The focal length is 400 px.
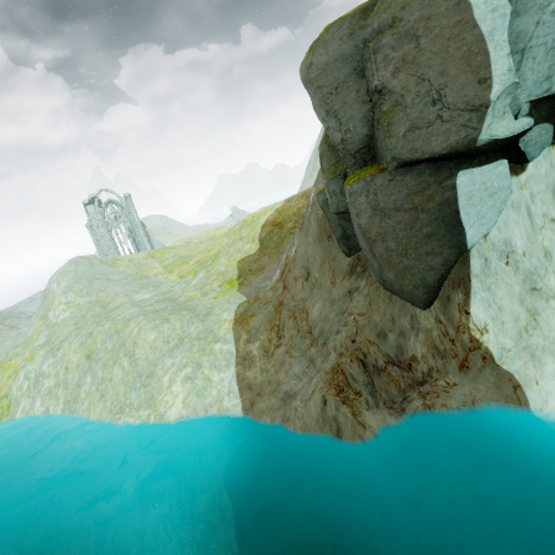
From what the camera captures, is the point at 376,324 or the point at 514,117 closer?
the point at 514,117

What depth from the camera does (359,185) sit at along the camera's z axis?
44.7 feet

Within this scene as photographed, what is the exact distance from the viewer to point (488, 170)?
13.7m

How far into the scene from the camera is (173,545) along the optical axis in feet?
49.7

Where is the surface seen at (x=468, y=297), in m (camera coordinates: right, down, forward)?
(6.65, 0.73, 14.35)

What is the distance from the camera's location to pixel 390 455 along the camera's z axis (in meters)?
13.4

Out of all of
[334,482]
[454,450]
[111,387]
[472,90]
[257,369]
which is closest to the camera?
[472,90]

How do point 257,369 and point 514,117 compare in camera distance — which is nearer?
point 514,117

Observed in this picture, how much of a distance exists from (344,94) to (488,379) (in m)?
10.9

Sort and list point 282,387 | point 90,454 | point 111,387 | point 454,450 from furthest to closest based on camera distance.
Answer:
point 111,387 → point 90,454 → point 282,387 → point 454,450

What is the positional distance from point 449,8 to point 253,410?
15562 mm

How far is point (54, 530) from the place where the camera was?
1819 centimetres

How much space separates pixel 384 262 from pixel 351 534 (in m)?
9.51

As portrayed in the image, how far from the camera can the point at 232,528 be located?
15059mm

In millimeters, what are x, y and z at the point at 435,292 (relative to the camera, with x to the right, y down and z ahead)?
(5595, 563, 14506)

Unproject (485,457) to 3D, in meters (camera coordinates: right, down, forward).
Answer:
(6.44, 5.60, 12.53)

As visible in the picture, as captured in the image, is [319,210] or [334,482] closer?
[334,482]

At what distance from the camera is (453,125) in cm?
1252

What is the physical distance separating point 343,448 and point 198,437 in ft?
23.2

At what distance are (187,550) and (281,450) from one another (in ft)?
17.4

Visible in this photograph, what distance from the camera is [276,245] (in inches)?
1113

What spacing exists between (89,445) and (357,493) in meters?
14.5

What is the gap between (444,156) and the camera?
42.7 feet
